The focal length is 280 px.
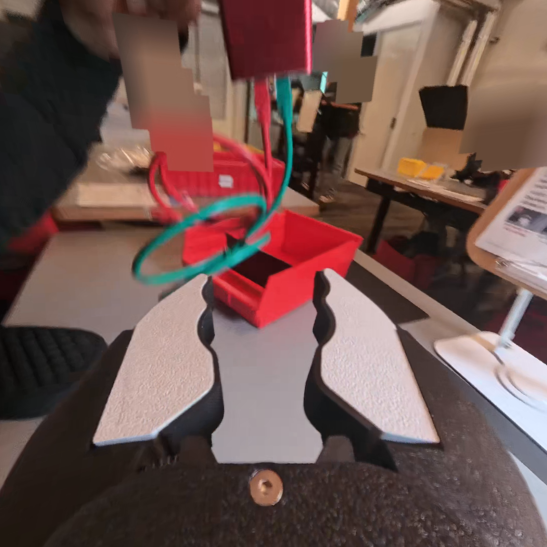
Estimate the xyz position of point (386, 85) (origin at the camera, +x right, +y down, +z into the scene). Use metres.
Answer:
(1.947, -3.195, 5.072)

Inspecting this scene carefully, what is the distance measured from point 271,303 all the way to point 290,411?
0.530 ft

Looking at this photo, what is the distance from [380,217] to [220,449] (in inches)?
103.20

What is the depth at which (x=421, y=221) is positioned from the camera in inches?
154.29

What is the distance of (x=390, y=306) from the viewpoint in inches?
21.75

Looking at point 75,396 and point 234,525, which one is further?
point 75,396

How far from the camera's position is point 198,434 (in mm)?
68

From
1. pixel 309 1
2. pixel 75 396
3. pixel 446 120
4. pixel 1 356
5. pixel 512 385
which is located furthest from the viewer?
pixel 446 120

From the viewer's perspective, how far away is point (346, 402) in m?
0.067

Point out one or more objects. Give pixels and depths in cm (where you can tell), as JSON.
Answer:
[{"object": "switch", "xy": [265, 18], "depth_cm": 17.3}, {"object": "worktop", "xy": [80, 278], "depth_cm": 50.5}, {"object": "red cord", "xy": [263, 114]}, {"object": "red bin", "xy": [297, 250], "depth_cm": 68.6}]

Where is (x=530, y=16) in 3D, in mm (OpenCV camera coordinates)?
(3142, -3108, 3717)

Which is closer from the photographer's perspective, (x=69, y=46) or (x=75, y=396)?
(x=75, y=396)

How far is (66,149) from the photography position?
0.913ft

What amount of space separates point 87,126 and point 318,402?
0.335m

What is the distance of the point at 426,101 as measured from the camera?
180.5cm

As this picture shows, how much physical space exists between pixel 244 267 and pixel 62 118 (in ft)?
1.151

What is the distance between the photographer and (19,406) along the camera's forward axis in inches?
10.52

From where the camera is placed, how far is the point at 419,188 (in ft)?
5.925
